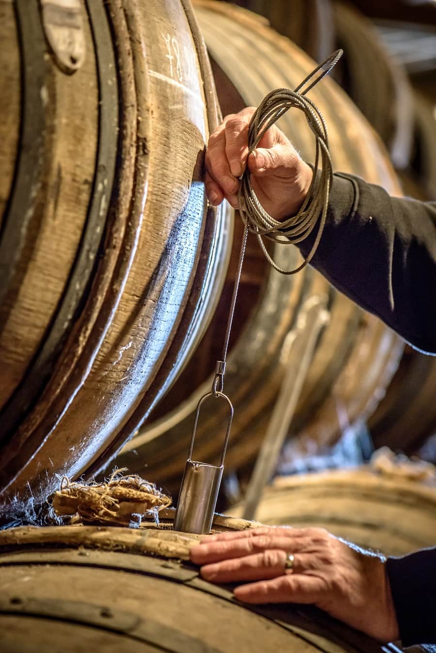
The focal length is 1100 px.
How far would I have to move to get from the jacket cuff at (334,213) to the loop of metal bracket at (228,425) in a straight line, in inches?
Around 9.3 in

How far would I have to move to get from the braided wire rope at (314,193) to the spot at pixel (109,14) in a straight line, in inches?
Around 10.0 in

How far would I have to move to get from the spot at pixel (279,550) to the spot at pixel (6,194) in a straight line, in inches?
Around 15.0 in

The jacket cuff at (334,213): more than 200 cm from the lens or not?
Nope

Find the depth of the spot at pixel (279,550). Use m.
Around 0.955 m

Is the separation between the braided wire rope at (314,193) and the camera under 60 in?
Yep

